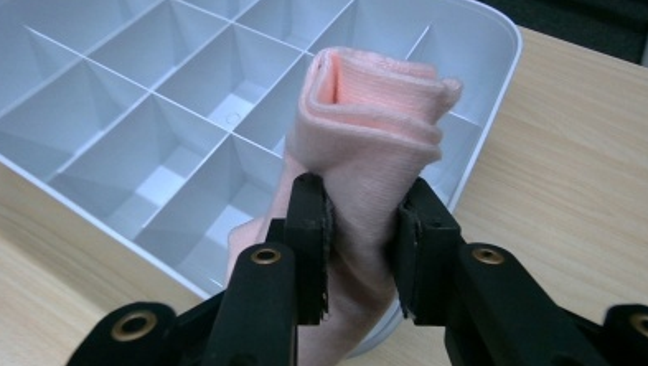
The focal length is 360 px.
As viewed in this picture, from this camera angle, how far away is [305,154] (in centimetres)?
9.1

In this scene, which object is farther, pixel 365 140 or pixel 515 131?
pixel 515 131

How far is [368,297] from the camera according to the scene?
0.310 feet

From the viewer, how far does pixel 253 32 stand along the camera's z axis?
25.3 cm

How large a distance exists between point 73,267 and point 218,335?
0.224m

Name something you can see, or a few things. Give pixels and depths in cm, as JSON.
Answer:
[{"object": "pink cloth", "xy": [373, 137], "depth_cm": 7.8}, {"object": "tray", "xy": [495, 48], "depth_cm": 24.2}]

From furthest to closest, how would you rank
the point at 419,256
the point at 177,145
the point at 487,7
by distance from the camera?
the point at 177,145 > the point at 487,7 > the point at 419,256

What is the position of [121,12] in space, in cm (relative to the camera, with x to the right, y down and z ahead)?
(-17.1, -14.4, 29.9)

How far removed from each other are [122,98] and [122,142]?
46 millimetres

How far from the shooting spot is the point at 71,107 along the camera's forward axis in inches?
9.50

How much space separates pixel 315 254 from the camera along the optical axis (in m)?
0.074

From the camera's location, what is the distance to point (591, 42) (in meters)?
1.170

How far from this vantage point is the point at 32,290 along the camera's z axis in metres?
0.215

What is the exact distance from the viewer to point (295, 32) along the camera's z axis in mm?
330

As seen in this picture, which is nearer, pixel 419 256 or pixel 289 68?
pixel 419 256

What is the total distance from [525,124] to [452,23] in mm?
104

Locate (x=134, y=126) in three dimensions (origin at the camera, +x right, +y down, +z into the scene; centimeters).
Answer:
(-11.7, -3.5, 22.0)

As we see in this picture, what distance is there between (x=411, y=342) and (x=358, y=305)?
0.427 feet
